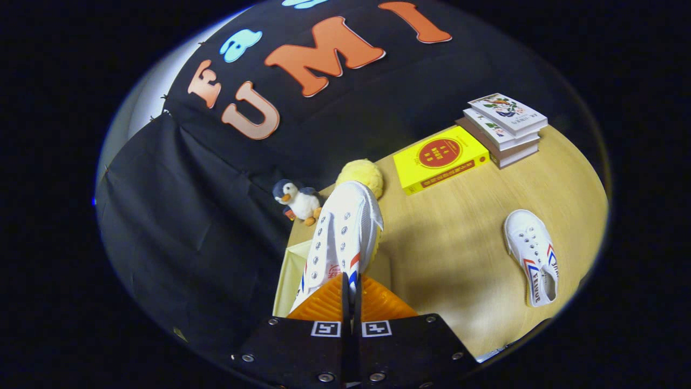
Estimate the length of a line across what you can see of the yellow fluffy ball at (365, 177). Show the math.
Actual span ≈ 12.7 cm
Edge pixels: (341, 170), (383, 182)
Apparent span = √((383 - 341)² + (182 - 170)²) = 44 px
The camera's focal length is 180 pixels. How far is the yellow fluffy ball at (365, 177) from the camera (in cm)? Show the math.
Depth = focal length · actual span / apparent span = 180 · 12.7 / 44 = 52.0 cm
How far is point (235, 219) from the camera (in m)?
0.83
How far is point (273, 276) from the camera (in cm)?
87.1
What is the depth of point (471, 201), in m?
0.34
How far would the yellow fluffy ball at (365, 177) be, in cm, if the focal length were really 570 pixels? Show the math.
Depth = focal length · actual span / apparent span = 570 · 12.7 / 44 = 164.5 cm
